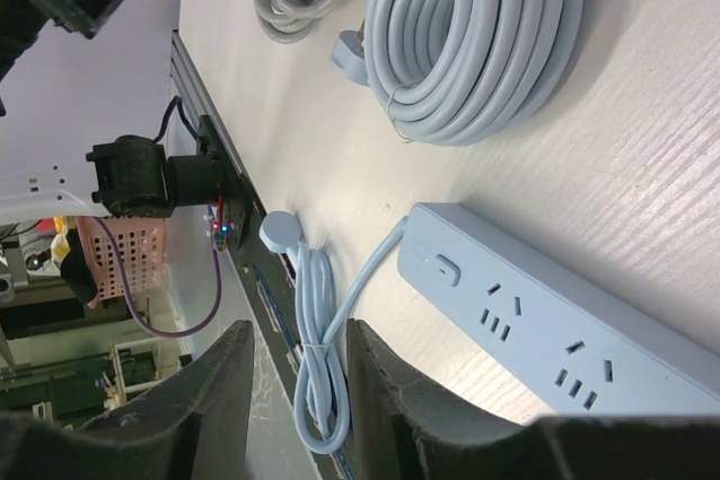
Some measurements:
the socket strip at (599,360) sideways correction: 4.2 inches right
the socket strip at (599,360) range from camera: 6.7 inches
